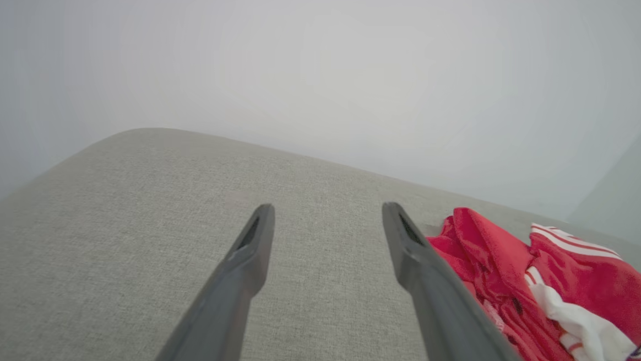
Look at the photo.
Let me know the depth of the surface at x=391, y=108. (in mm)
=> Maybe 543 mm.
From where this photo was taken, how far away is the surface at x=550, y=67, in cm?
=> The depth is 49.9 cm.
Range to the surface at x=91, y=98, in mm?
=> The surface at x=91, y=98 sits about 535 mm away.
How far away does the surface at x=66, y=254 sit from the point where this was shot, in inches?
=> Close to 8.4 in.
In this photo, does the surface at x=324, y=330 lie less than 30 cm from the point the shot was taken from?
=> yep
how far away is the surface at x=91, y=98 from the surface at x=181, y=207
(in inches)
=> ~17.8 in
